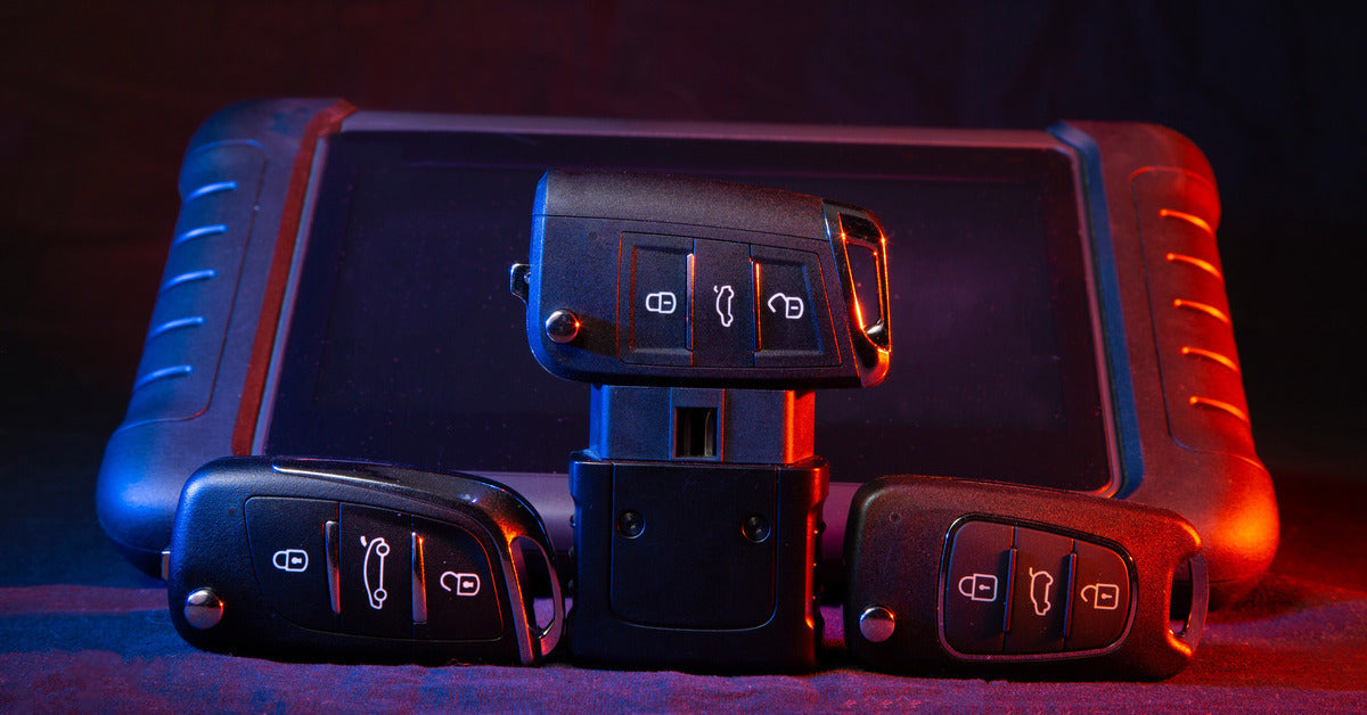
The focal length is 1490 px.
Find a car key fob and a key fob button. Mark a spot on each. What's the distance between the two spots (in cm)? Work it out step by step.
Car key fob: pixel (358, 564), depth ~ 26.6 cm
Key fob button: pixel (376, 572), depth ~ 26.6 cm
Gap across the image ~ 0.3 cm
Depth gap = 26.6 - 26.6 = 0.0 cm
Total distance = sqrt(gap across the image**2 + depth gap**2) = sqrt(0.3**2 + 0.0**2) = 0.3 cm
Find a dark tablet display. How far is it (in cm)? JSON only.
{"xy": [497, 412], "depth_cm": 37.0}
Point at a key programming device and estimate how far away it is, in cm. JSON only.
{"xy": [440, 371], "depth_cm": 37.7}
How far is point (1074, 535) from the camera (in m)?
0.268
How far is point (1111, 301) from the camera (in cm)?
38.6
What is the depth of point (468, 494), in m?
0.269
